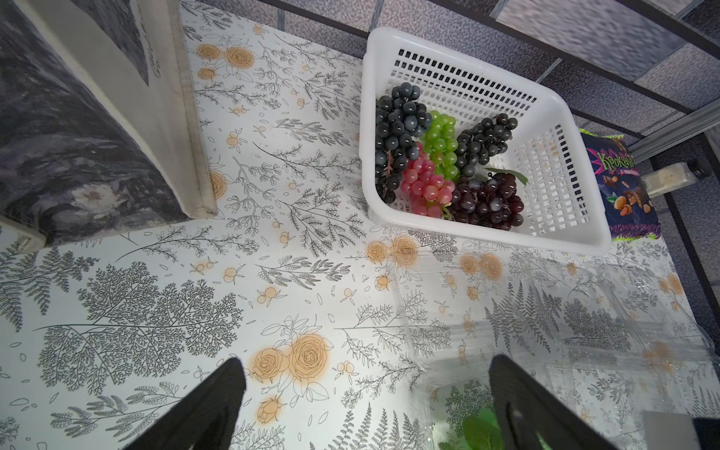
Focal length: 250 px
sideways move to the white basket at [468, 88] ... 16.7 centimeters right
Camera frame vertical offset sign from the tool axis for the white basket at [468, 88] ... Up
